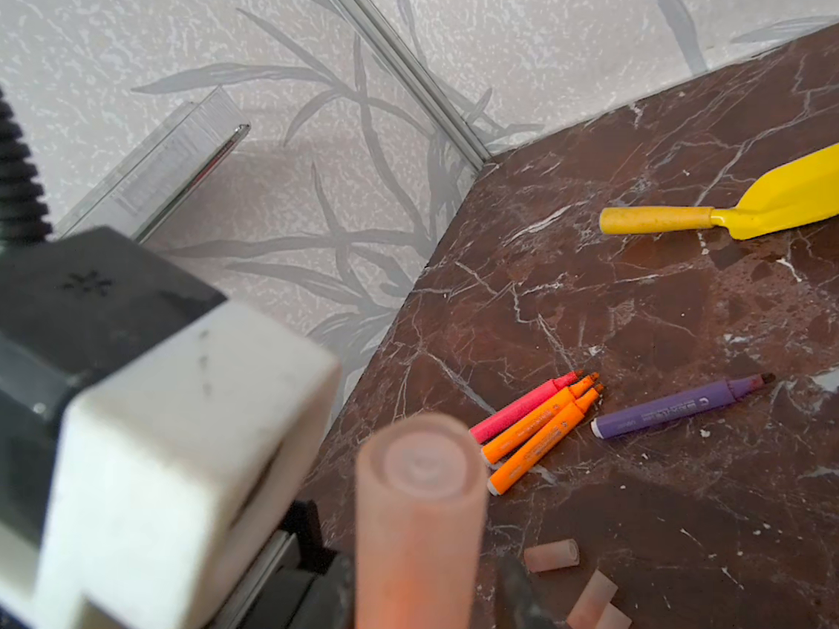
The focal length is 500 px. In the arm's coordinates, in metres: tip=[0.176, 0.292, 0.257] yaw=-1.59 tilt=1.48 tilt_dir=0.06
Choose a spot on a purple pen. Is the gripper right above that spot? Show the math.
Purple pen: at (677, 407)
Spot straight below the gripper: (413, 580)
Gap right in the picture ≈ 0.025 m
Gap up in the picture ≈ 0.196 m
Picture right, in the arm's axes = (cos(yaw), sin(yaw)) = (cos(-1.59), sin(-1.59)) = (-0.019, -1.000)
Picture up, in the arm's axes = (-sin(yaw), cos(yaw)) = (1.000, -0.019)
Move = gap right · picture right + gap up · picture up = 0.025 · (-0.019, -1.000) + 0.196 · (1.000, -0.019) = (0.196, -0.029) m
Target = tip + move = (0.176, 0.292) + (0.196, -0.029) = (0.372, 0.263) m
Length of the move = √(0.196² + (-0.029)²) = 0.198 m
Lined up (within 0.02 m)? 0.198 ≥ 0.02, so no
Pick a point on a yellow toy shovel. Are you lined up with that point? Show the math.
Yellow toy shovel: at (752, 207)
Spot straight below the gripper: (413, 580)
Gap right in the picture ≈ 0.151 m
Gap up in the picture ≈ 0.324 m
Picture right, in the arm's axes = (cos(yaw), sin(yaw)) = (cos(-1.59), sin(-1.59)) = (-0.019, -1.000)
Picture up, in the arm's axes = (-sin(yaw), cos(yaw)) = (1.000, -0.019)
Move = gap right · picture right + gap up · picture up = 0.151 · (-0.019, -1.000) + 0.324 · (1.000, -0.019) = (0.321, -0.157) m
Target = tip + move = (0.176, 0.292) + (0.321, -0.157) = (0.497, 0.135) m
Length of the move = √(0.321² + (-0.157)²) = 0.357 m
Lined up (within 0.02 m)? 0.357 ≥ 0.02, so no
